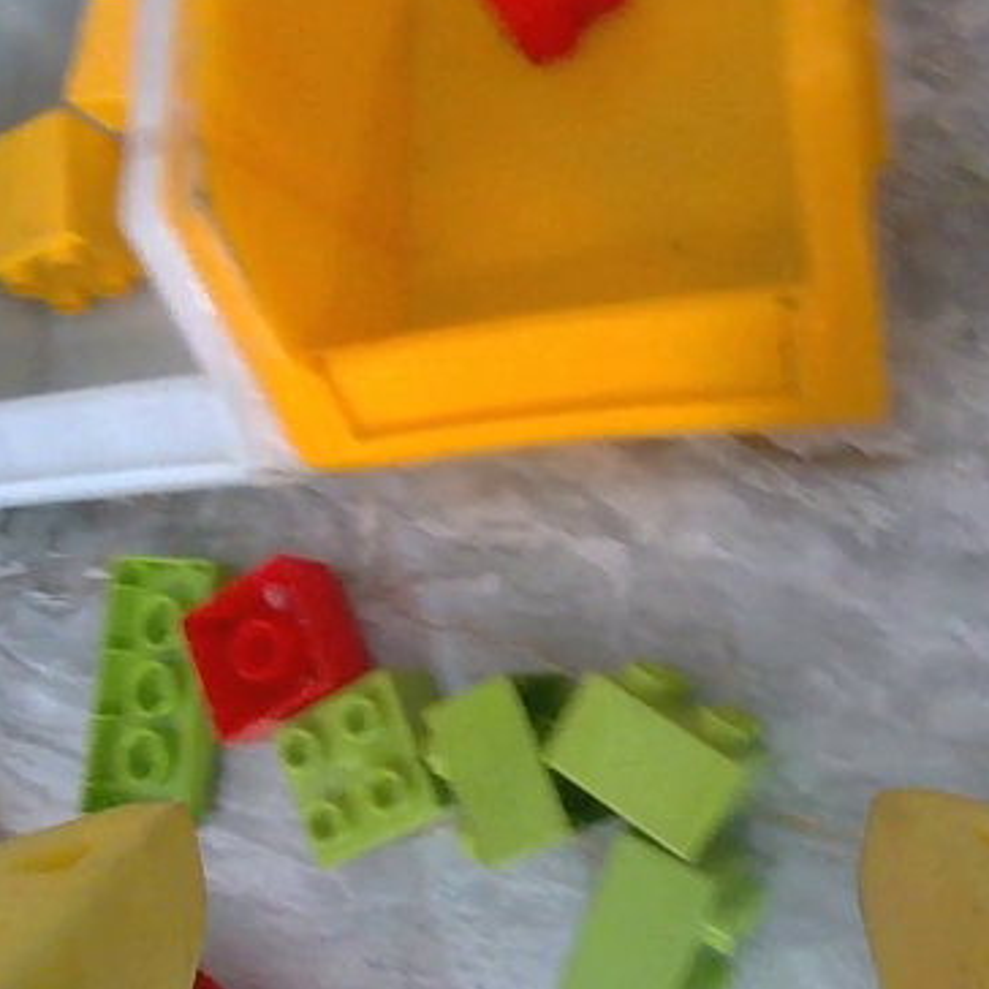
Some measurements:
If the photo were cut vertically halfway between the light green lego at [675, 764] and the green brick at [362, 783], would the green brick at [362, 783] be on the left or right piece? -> left
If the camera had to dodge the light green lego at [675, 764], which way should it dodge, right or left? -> left
